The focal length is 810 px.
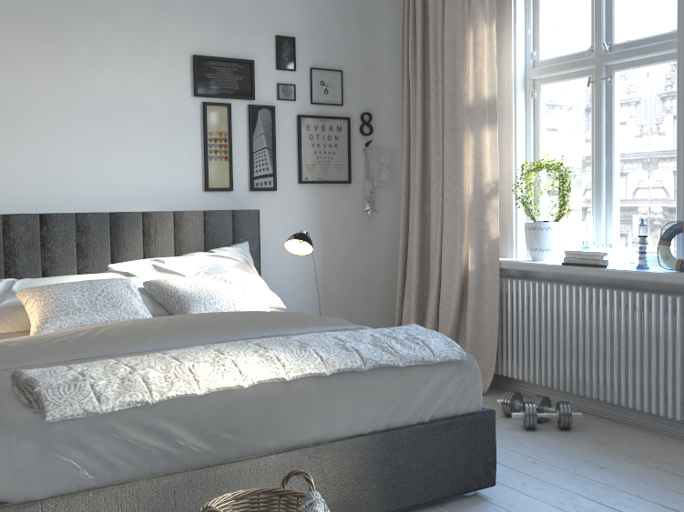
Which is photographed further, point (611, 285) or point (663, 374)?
point (611, 285)

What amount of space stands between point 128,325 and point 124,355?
0.30m

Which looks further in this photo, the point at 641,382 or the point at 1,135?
the point at 1,135

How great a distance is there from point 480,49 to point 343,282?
5.49ft

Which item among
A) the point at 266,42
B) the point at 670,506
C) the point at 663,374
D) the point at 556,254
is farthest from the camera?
the point at 266,42

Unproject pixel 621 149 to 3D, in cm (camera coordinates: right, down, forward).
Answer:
(140, -53, 398)

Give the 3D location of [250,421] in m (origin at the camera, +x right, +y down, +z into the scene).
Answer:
(-0.27, 0.49, 2.40)

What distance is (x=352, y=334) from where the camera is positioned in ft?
9.58

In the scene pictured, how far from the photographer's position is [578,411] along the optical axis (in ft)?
13.3

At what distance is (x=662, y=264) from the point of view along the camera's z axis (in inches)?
147

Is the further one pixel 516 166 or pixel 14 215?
pixel 516 166

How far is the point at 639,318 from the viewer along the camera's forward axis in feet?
11.8

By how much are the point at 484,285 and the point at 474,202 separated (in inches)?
18.1

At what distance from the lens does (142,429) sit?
226 centimetres

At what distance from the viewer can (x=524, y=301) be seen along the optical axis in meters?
4.26

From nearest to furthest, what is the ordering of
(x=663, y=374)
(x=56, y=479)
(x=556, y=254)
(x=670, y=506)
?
(x=56, y=479) < (x=670, y=506) < (x=663, y=374) < (x=556, y=254)

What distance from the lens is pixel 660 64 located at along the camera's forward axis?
373cm

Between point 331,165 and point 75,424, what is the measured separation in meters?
3.08

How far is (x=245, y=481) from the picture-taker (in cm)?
242

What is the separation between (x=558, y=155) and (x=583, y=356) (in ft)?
3.71

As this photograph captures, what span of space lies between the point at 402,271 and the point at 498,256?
0.78 m

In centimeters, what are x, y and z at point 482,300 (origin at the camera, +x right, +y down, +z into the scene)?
(78, 25, 444)

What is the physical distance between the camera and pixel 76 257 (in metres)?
4.14
